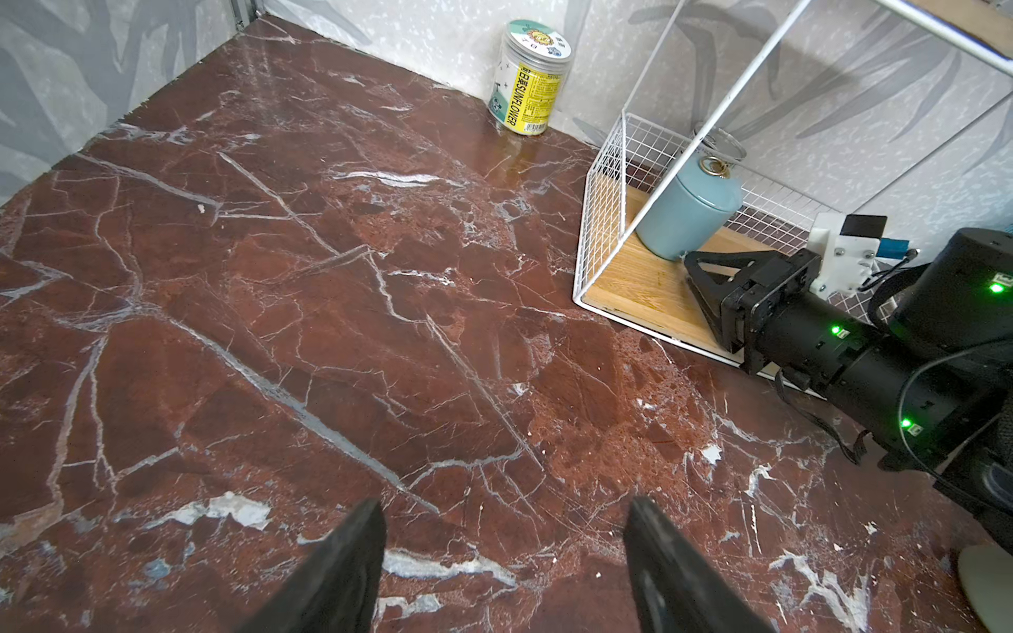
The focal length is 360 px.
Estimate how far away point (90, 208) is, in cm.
25.2
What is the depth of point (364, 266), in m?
0.292
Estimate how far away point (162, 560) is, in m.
0.177
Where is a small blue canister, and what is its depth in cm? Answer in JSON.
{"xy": [698, 201], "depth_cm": 32.7}
